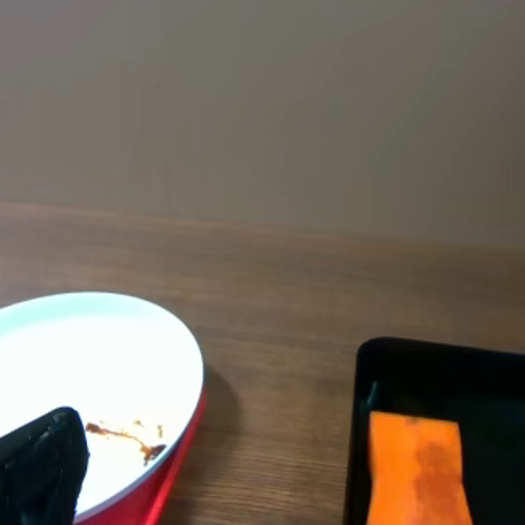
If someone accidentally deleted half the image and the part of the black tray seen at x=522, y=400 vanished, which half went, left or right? right
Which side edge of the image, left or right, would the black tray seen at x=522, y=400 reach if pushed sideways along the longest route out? left
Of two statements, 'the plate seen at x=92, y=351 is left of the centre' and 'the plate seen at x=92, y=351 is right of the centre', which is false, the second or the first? the second
